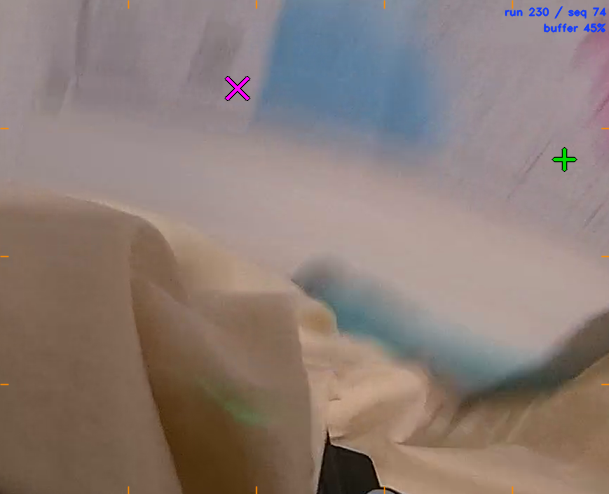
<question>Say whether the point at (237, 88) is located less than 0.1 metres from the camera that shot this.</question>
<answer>No.</answer>
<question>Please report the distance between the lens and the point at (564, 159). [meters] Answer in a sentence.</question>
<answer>The camera is 0.213 metres from the point at (564, 159).</answer>
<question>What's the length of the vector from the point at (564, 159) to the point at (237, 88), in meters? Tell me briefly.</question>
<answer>Close to 0.191 metres.</answer>
